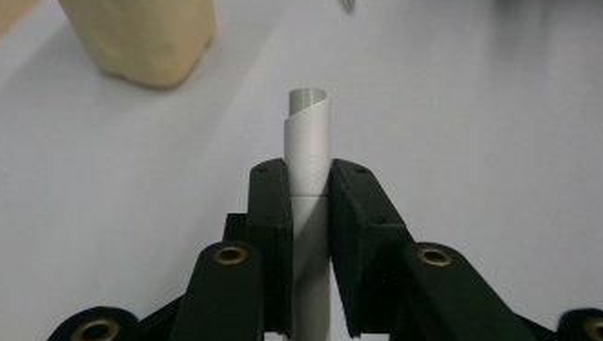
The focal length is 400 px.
I'm checking: the spot at column 412, row 279 further than 3 cm from the camera? Reply YES or NO.
Answer: YES
Camera-to-white tube at column 306, row 143 range?
Answer: 8.9 cm
From this vantage point, how far off is the spot at column 186, row 278?
Answer: 21.8 cm
Can you estimate how far the spot at column 531, row 292 is from the white tube at column 306, row 143?
Answer: 19.5 cm
